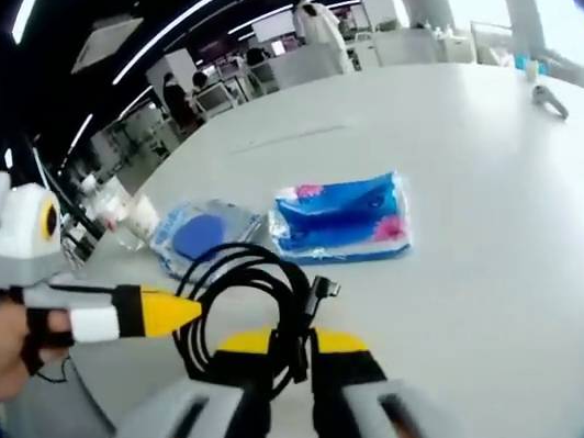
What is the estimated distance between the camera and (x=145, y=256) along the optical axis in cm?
35.3

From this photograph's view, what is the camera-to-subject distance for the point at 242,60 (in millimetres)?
2993

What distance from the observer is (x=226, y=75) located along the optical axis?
2.971 metres

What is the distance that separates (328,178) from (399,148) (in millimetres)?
117

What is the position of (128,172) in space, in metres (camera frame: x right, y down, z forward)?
(-3.550, -1.046, 4.034)

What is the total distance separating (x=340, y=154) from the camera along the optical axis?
0.342 meters

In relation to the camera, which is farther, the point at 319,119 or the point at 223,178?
the point at 319,119

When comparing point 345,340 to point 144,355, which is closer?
point 345,340

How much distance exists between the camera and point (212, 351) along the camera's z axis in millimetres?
182

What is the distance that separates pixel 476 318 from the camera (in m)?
0.118

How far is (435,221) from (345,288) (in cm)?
11.2

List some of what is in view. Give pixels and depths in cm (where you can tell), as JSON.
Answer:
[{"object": "cable", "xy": [242, 280]}, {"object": "packet", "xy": [346, 221], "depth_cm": 22.4}]

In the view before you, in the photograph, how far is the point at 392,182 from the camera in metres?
0.196

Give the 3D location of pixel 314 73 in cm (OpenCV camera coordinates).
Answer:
(15.4, -98.8, 132.3)

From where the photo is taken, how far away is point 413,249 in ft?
0.607

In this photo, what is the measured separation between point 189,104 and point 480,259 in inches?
147.62

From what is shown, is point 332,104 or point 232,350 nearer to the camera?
point 232,350

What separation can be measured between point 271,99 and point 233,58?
294.2 centimetres
